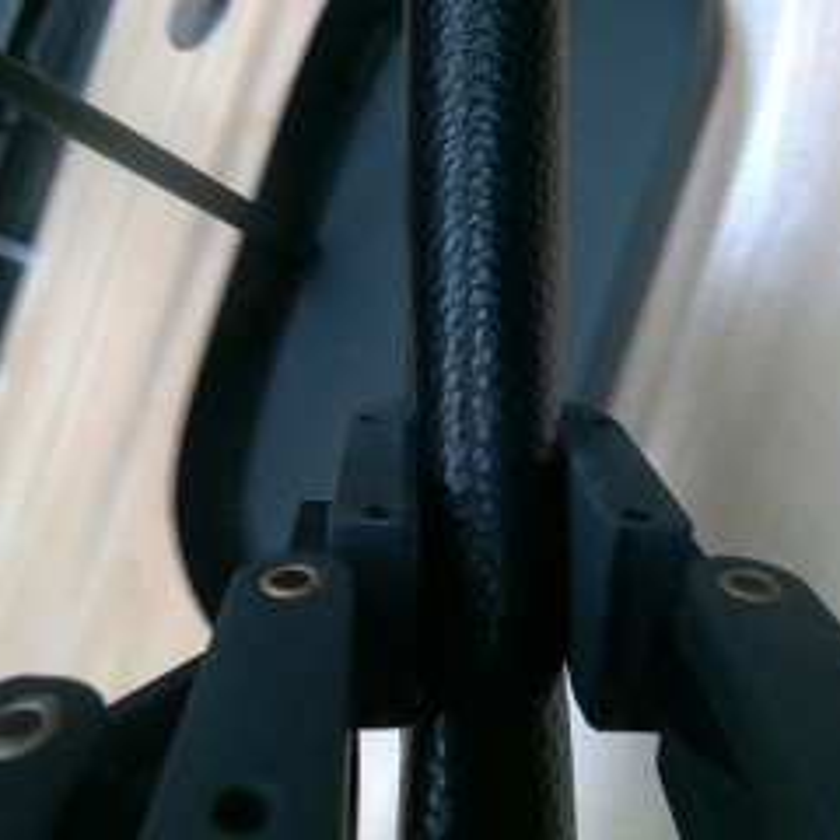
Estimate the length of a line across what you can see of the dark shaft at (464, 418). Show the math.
True size: about 1.7 cm
Edge pixels: (414, 418), (554, 418)
Size in the image = 554 - 414 = 140 px
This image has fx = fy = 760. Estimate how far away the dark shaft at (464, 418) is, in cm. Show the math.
Distance = focal length * true size / size in the image = 760 * 1.7 / 140 = 9.2 cm
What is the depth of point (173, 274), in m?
0.369
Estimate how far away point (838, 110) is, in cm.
21.3
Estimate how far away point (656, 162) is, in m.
0.214
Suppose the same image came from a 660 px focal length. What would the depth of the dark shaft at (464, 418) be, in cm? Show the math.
Distance = focal length * true size / size in the image = 660 * 1.7 / 140 = 8.0 cm
